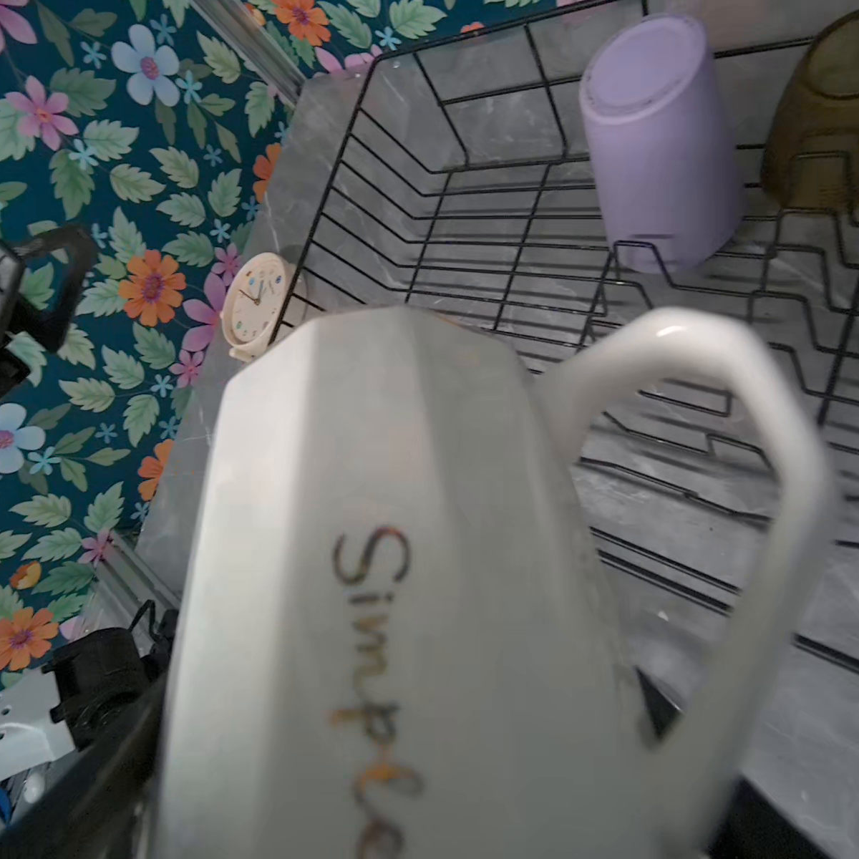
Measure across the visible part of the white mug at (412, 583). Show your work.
True size ~ 8.5 cm
Opposite edges: (189, 582), (812, 585)
Size in the image = sqrt((812 - 189)**2 + (585 - 582)**2) = 623 px
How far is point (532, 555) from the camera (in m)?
0.066
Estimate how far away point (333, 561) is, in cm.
6.4
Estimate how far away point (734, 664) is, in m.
0.062
